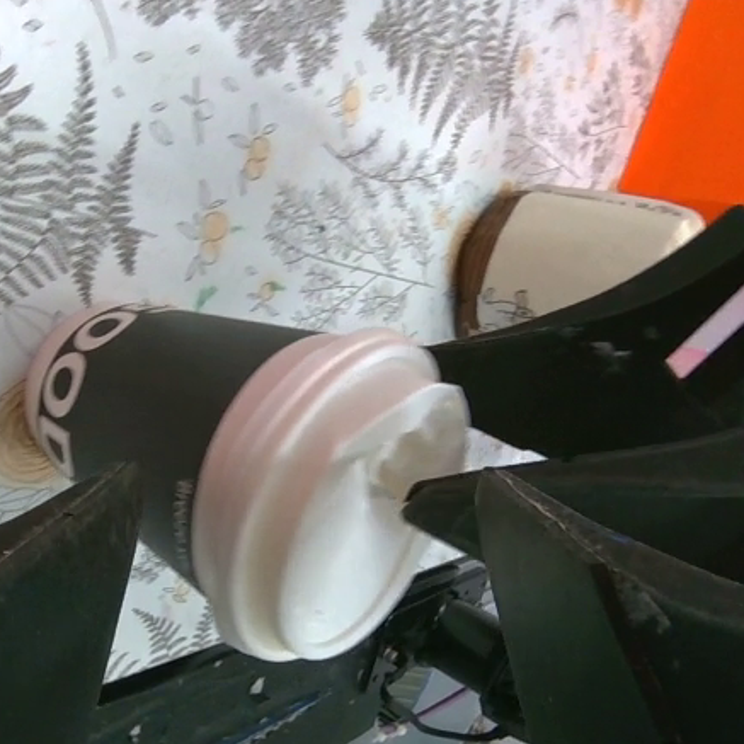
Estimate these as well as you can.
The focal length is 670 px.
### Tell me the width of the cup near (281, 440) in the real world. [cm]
7.5 centimetres

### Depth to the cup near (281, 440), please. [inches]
5.3 inches

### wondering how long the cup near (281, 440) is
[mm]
114 millimetres

